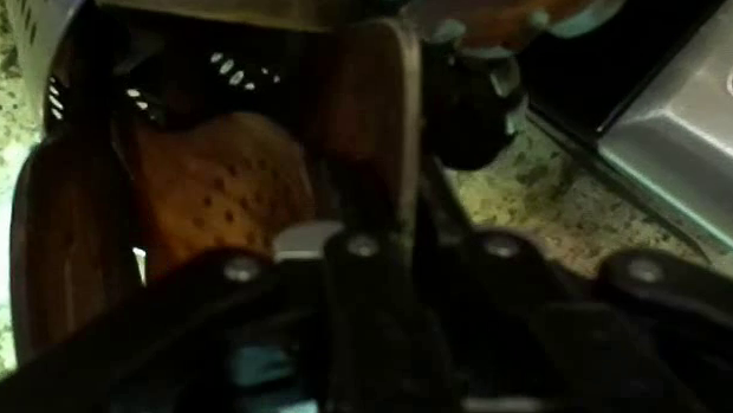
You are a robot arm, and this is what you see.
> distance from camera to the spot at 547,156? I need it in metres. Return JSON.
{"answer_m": 0.615}
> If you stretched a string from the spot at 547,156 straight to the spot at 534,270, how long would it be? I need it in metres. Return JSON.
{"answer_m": 0.498}
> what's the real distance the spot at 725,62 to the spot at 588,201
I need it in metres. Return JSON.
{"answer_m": 0.217}
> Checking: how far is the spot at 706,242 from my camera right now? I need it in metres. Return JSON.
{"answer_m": 0.563}
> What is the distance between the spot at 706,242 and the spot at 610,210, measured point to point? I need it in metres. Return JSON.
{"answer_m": 0.067}
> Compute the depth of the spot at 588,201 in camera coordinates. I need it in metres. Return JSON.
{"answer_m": 0.625}
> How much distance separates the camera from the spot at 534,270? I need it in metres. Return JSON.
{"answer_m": 0.128}
